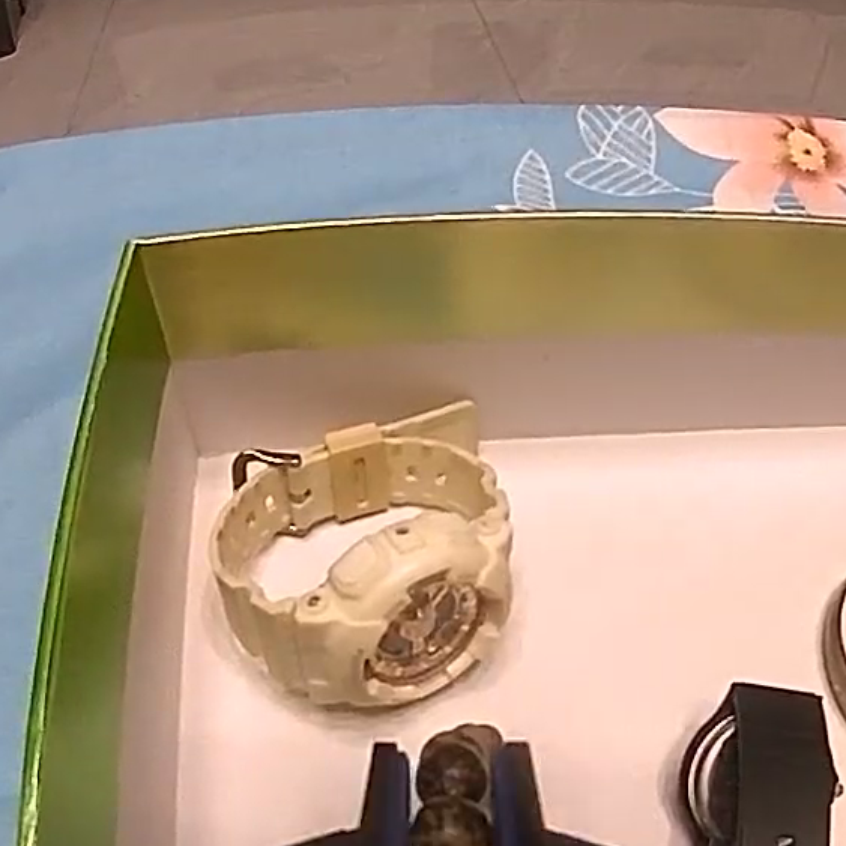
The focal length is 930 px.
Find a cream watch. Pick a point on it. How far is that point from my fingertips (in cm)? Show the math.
Where the fingertips would meet: at (442, 774), depth ≈ 13.1 cm
Cream watch: at (415, 601), depth ≈ 17.4 cm
Forward = object depth - fingertip depth = 17.4 - 13.1 = 4.3 cm
Right of the fingertips ≈ -0.5 cm
Down from the fingertips ≈ -2.2 cm
Total distance = √(forward² + right² + down²) = √(4.3² + (-0.5)² + (-2.2)²) = 4.9 cm
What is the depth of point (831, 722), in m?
0.195
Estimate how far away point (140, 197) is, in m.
0.292
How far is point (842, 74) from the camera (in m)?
1.273
